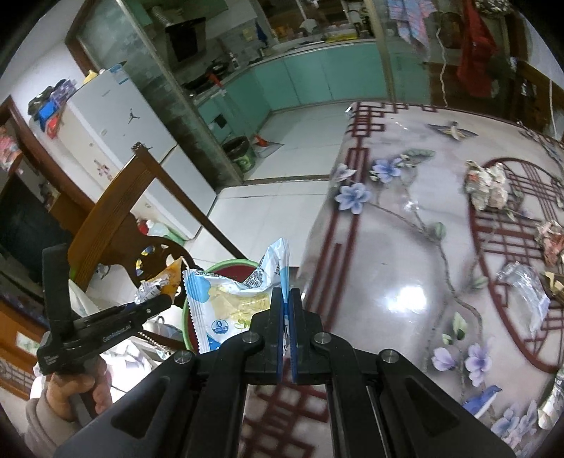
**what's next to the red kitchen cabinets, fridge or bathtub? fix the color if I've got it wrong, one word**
Green

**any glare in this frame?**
Yes, there's a bright reflection on the shiny surface right of center.

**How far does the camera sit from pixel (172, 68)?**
1.57 m.

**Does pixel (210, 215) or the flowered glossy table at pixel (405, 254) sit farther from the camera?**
Pixel (210, 215).

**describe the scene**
A black gripper holds a blue and white plastic wrapper beside a flower-patterned table, with another hand-held gripper at left and a kitchen in the background.

